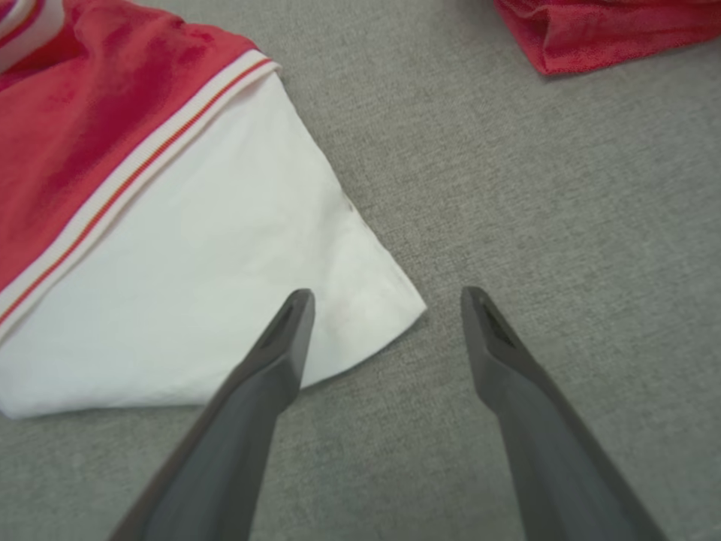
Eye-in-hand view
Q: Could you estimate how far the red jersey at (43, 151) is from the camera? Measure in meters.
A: about 0.146 meters
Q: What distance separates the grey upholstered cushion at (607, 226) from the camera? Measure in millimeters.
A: about 106 millimeters
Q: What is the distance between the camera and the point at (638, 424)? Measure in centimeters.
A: about 9.2 centimeters
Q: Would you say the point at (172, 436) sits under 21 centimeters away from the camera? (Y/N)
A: Y
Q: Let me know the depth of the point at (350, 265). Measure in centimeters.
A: about 11.4 centimeters
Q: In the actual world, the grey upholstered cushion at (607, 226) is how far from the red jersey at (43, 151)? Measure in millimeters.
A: about 206 millimeters
